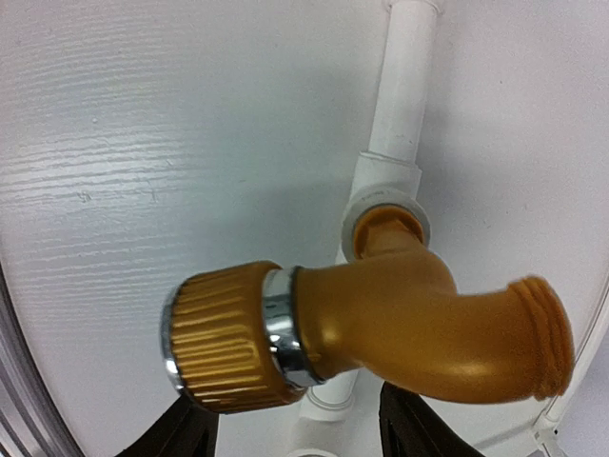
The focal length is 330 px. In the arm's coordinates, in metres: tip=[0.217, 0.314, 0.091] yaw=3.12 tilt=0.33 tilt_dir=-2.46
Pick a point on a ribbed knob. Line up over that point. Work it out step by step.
Ribbed knob: at (225, 338)
Spot straight below the gripper: (259, 280)
Gap right in the picture ~ -0.022 m
Gap up in the picture ~ 0.037 m (measured parallel to the ground, though from here the point appears below the landing spot)
Picture right, in the arm's axes = (cos(yaw), sin(yaw)) = (cos(3.12), sin(3.12)) = (-1.000, 0.022)
Picture up, in the arm's axes = (-sin(yaw), cos(yaw)) = (-0.022, -1.000)
Move = gap right * picture right + gap up * picture up = -0.022 * (-1.000, 0.022) + 0.037 * (-0.022, -1.000) = (0.021, -0.037) m
New position = tip + move = (0.217, 0.314) + (0.021, -0.037) = (0.238, 0.277) m
Length of the move = sqrt(0.021**2 + (-0.037)**2) = 0.043 m
Lined up before moving (within 0.02 m)? 0.043 >= 0.02, so no
